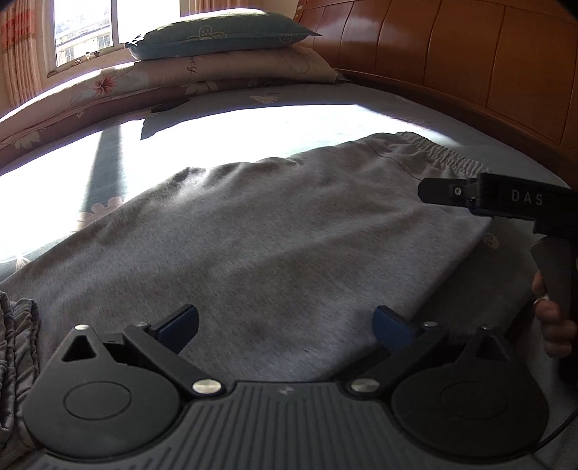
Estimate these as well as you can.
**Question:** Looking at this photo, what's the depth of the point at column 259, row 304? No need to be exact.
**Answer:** It's about 0.16 m away.

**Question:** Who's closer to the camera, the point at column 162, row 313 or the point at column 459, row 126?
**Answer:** The nearer one is the point at column 162, row 313.

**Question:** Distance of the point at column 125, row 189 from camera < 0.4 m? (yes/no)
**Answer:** Yes.

